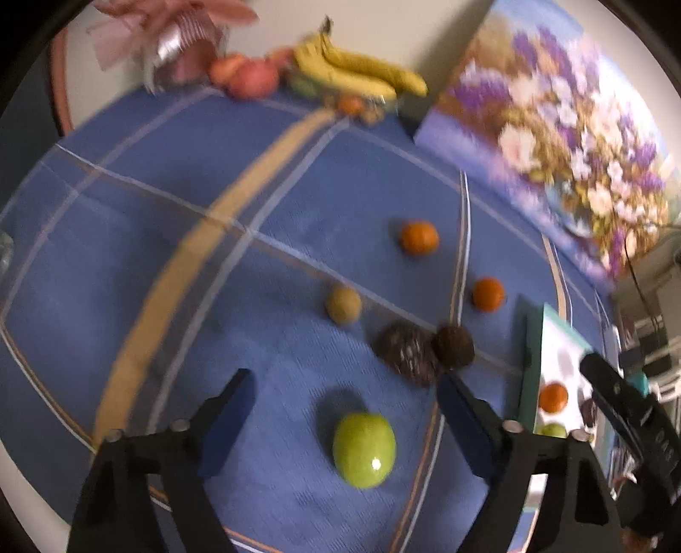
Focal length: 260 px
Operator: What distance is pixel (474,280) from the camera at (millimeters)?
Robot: It's roughly 258 mm from the lens.
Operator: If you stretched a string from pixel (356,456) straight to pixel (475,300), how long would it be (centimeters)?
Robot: They're about 18.4 cm apart.
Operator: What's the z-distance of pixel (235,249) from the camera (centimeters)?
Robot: About 19.4 cm from the camera.
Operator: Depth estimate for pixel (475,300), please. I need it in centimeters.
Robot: It's 23.6 cm away.
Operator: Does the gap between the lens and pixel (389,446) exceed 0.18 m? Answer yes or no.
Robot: no
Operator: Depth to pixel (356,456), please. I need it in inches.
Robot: Pixel (356,456) sits about 5.3 in away.
